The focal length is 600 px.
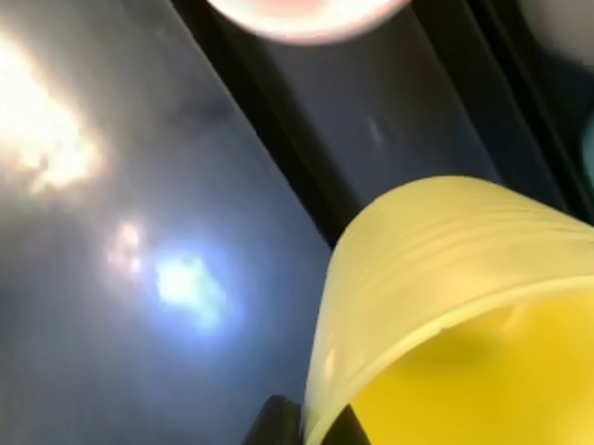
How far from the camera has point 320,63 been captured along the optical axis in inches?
9.90

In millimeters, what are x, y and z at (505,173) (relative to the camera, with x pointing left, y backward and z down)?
(-91, -268, -21)

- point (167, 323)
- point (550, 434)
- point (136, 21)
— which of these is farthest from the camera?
point (167, 323)

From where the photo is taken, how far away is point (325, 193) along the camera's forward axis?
266 mm

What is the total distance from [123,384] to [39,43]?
15.5 cm

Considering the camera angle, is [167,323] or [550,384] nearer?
[550,384]

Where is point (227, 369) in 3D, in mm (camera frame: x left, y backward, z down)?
(33, -282, 70)

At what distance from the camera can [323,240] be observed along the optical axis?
0.271 m

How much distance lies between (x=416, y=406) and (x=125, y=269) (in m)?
0.157

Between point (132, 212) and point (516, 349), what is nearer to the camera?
point (516, 349)

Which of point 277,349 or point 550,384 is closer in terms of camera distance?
point 550,384

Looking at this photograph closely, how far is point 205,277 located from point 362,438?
194mm

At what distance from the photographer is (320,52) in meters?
0.251

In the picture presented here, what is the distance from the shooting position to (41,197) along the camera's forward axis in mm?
253

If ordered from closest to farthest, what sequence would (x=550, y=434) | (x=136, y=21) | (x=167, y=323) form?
(x=550, y=434)
(x=136, y=21)
(x=167, y=323)

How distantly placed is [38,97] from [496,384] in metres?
0.203

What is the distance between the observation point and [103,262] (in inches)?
10.35

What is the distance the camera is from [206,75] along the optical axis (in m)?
0.249

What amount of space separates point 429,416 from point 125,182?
0.536 ft

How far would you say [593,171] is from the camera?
254 millimetres

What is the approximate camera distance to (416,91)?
0.258 m

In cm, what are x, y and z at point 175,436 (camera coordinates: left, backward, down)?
(6.0, -28.9, 10.6)

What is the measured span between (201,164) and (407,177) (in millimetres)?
89
